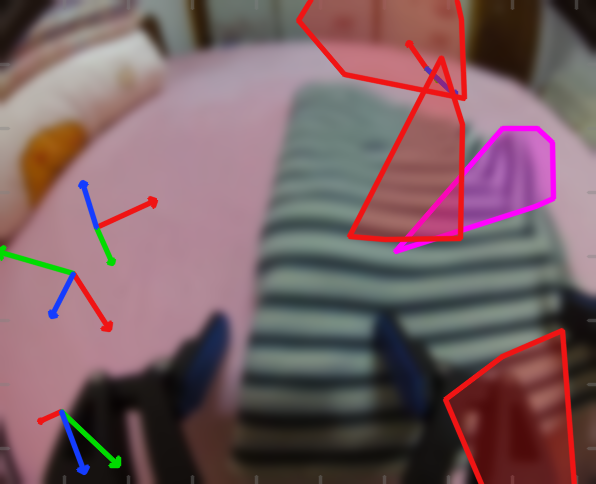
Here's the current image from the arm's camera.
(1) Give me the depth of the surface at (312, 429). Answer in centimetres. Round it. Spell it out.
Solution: eight centimetres
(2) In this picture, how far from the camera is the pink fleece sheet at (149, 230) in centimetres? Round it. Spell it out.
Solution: seventeen centimetres
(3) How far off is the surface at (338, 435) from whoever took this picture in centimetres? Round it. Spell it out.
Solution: eight centimetres
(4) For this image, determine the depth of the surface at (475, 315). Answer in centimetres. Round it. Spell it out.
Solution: ten centimetres
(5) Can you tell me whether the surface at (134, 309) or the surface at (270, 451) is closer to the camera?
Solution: the surface at (270, 451)
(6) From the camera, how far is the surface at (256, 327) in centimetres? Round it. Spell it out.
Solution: ten centimetres
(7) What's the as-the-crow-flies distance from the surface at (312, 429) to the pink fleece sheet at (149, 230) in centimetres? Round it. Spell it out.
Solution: eighteen centimetres
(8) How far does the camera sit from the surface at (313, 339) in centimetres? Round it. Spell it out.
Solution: ten centimetres
